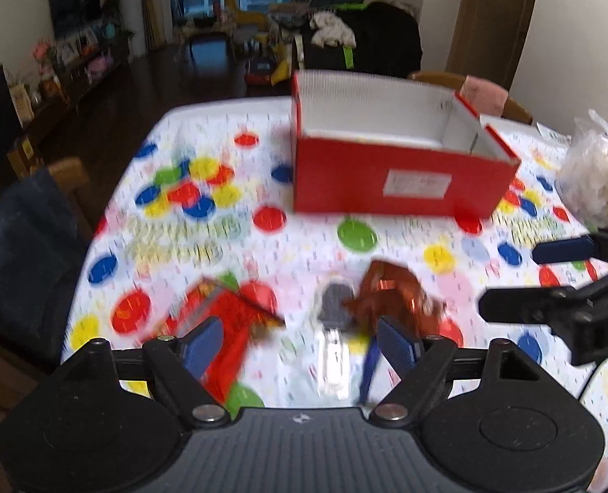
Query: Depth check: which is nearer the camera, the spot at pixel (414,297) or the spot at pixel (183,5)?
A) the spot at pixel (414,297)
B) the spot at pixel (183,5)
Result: A
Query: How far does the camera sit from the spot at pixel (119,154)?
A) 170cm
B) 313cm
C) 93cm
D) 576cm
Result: A
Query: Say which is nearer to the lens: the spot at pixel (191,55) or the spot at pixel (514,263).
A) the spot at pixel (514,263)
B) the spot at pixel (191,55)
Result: A
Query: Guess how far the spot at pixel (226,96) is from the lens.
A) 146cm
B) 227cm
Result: B
